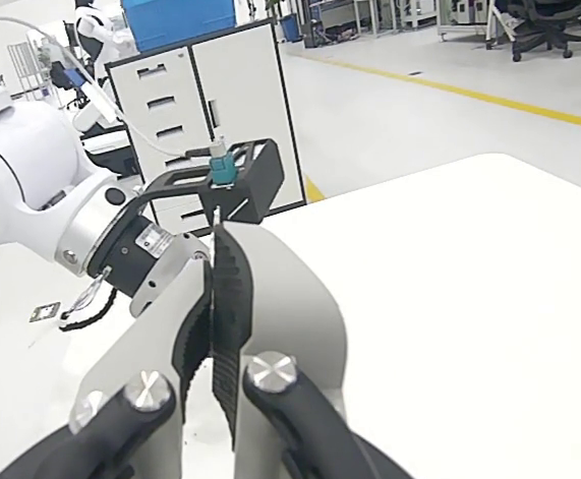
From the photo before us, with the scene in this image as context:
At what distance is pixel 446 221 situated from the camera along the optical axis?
1.869 ft

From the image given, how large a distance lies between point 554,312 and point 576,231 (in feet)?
0.40

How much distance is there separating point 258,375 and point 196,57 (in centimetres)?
194.3

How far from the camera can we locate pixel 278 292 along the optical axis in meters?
0.10

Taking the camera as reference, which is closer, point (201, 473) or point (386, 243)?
point (201, 473)

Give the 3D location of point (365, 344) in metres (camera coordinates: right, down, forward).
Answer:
(0.063, 0.085, 0.421)

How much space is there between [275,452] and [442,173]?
2.101 feet

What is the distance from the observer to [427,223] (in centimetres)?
57.5

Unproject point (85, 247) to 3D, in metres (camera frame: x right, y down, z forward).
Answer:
(-0.136, 0.004, 0.316)

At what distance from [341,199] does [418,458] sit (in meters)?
0.42

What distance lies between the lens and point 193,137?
76.71 inches

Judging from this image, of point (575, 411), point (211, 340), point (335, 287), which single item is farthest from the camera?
point (335, 287)

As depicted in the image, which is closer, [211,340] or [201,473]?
[211,340]

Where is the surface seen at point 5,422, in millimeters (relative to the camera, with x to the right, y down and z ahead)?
(-902, 593, 1410)

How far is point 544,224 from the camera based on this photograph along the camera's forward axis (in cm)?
51.8

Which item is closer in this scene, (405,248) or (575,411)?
(575,411)

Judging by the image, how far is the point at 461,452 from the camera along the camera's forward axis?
31.6 cm

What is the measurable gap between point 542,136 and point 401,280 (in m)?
2.38

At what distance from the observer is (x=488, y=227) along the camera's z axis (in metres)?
0.54

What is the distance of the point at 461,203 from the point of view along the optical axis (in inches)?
23.49

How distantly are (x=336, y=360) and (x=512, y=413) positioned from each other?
280mm

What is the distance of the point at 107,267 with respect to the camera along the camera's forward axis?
32.5 centimetres

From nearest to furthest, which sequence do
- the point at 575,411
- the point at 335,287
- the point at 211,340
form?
the point at 211,340
the point at 575,411
the point at 335,287
